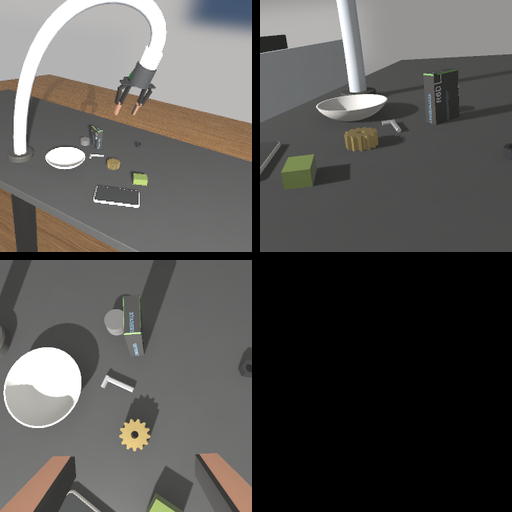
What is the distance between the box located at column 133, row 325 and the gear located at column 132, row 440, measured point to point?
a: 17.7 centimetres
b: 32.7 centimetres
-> a
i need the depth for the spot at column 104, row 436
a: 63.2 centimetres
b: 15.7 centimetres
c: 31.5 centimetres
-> c
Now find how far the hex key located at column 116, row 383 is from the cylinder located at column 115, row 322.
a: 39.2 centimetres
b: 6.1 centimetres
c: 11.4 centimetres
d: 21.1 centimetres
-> c
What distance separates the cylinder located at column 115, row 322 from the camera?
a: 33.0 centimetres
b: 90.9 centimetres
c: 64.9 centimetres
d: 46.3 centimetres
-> a
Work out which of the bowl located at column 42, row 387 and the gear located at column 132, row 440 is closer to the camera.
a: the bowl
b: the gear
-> b
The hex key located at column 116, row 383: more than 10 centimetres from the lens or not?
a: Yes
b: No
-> a
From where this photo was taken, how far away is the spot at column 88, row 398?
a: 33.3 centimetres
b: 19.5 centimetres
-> a
